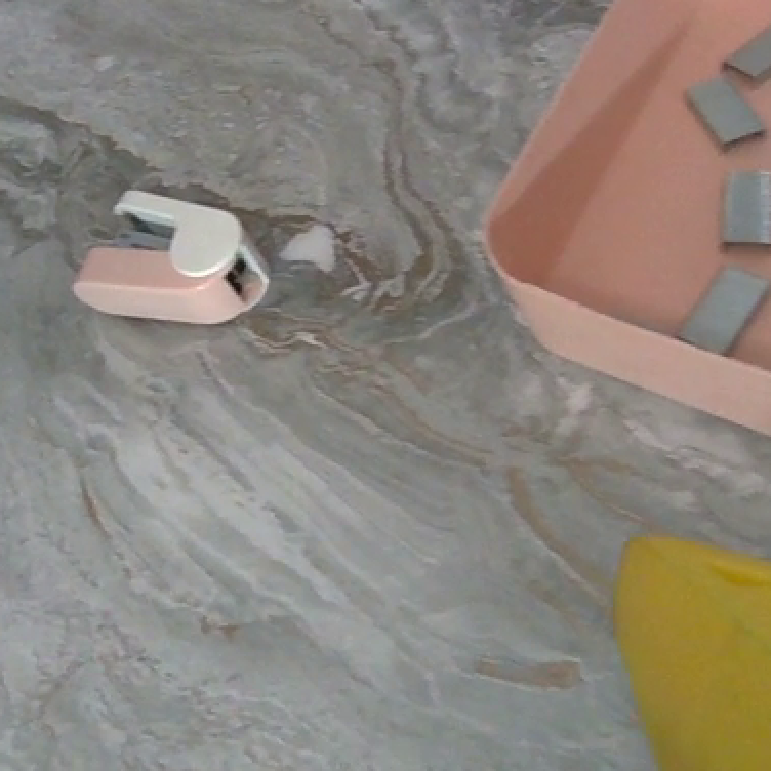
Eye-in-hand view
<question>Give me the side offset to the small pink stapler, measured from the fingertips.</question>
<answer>3.3 centimeters left.</answer>
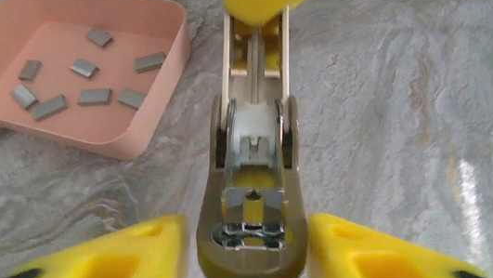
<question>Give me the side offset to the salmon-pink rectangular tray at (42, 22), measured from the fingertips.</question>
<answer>20.1 centimeters left.</answer>
